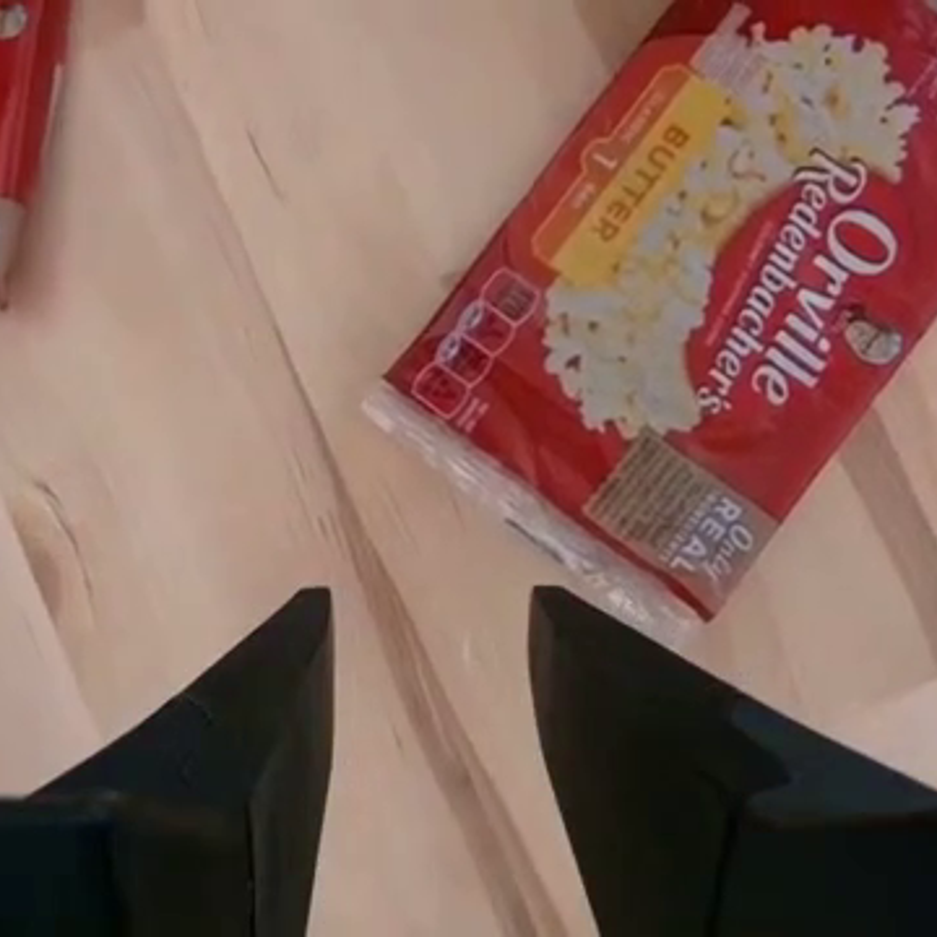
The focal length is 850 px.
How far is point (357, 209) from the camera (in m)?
0.234
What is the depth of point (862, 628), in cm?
22.1
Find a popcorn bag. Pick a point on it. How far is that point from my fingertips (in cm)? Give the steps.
Where the fingertips would meet: pixel (444, 618), depth ≈ 10.9 cm
Popcorn bag: pixel (797, 170), depth ≈ 21.3 cm
Forward = object depth - fingertip depth = 21.3 - 10.9 = 10.4 cm
Right of the fingertips ≈ 10.0 cm
Down from the fingertips ≈ -9.6 cm
Total distance = √(forward² + right² + down²) = √(10.4² + 10.0² + (-9.6)²) = 17.3 cm
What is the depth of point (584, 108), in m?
0.231
